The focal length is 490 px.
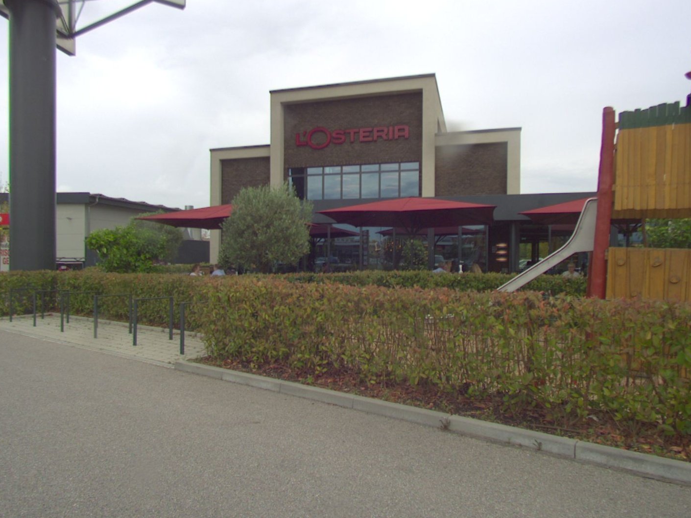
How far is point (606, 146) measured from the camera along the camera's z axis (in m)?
7.24

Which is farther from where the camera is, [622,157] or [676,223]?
[676,223]

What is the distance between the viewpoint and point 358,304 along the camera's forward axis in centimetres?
522

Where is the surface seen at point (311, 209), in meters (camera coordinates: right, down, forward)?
(-0.68, -0.95, 9.61)

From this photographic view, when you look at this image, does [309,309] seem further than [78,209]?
No

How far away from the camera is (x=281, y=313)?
5.73 m

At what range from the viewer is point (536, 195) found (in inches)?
676

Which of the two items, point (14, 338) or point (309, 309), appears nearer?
point (309, 309)

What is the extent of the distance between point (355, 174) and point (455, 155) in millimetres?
4633

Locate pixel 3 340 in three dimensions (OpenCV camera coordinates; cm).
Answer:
(-657, 151, 903)

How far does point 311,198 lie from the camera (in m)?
9.71

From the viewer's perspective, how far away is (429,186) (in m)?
22.0

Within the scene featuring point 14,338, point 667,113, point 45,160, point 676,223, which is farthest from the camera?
point 45,160

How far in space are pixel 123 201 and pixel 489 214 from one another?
2921cm

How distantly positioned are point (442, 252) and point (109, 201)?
78.6ft

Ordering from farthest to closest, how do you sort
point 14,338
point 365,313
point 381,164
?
1. point 381,164
2. point 14,338
3. point 365,313

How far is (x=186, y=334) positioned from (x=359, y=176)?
1557cm

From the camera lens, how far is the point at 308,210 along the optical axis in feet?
31.2

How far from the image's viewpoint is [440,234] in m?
18.3

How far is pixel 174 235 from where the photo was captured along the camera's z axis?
17383 millimetres

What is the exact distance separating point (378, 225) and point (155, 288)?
8570mm

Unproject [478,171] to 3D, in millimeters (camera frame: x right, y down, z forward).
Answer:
(5831, -3749, 21910)

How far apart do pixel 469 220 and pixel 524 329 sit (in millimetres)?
12106
